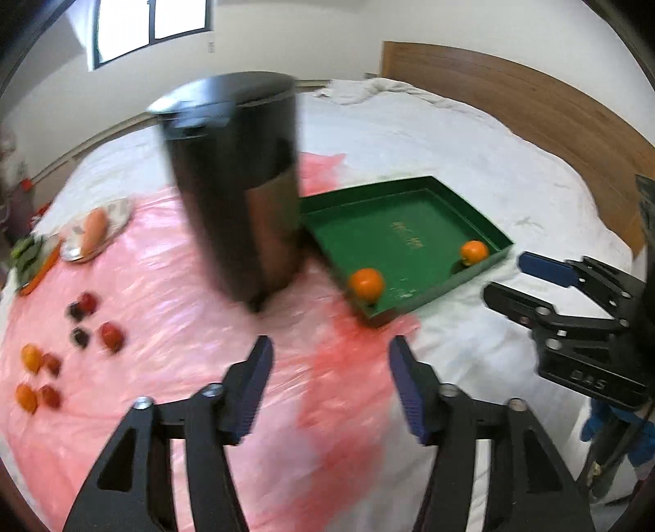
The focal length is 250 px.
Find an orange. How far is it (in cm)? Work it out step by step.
Position in the image: (367, 283)
Edge pixels: (352, 274), (382, 293)
Size in the image = √((382 − 352)² + (293 − 274)²) = 36 px
Real size ≈ 3.7 cm
Depth = focal length × real size / size in the image = 250 × 3.7 / 36 = 25.7 cm
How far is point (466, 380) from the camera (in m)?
0.197
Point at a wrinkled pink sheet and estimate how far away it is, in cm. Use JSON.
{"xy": [310, 458], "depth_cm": 15.1}
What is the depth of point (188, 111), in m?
0.109
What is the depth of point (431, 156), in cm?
57.8
